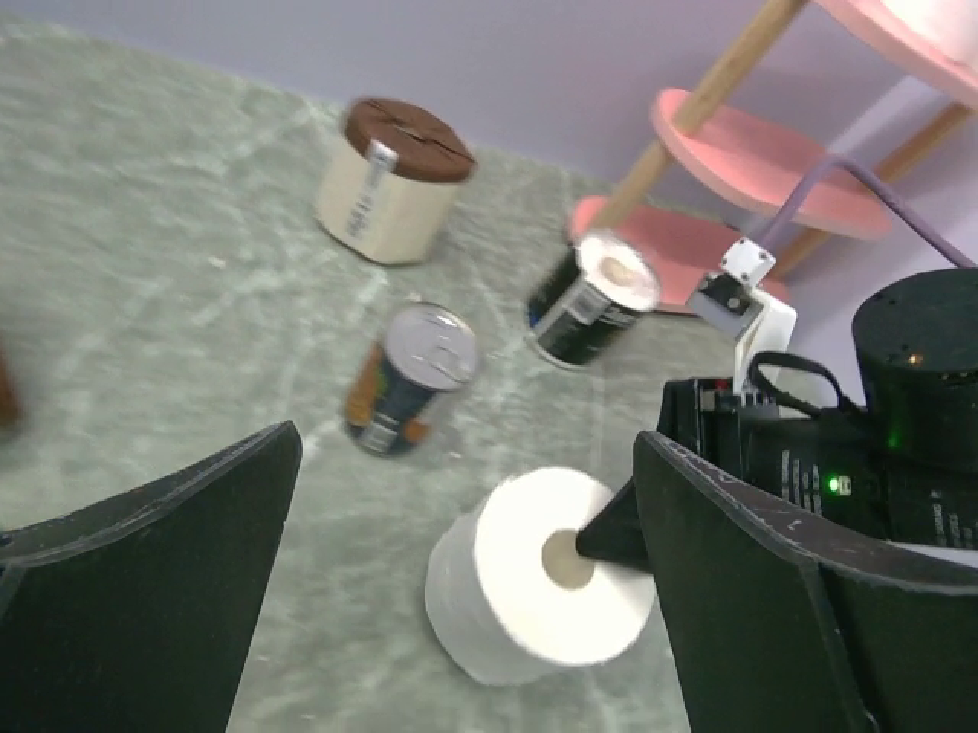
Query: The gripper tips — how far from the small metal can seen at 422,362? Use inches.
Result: around 10.2 in
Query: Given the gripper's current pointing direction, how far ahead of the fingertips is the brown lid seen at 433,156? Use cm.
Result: around 39.7 cm
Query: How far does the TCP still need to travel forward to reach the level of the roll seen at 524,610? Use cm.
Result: around 2.0 cm
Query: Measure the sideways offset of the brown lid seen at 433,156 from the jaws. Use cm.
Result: left: 4.7 cm
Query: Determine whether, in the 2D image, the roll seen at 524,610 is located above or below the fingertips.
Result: below
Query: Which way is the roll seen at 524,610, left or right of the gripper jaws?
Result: right
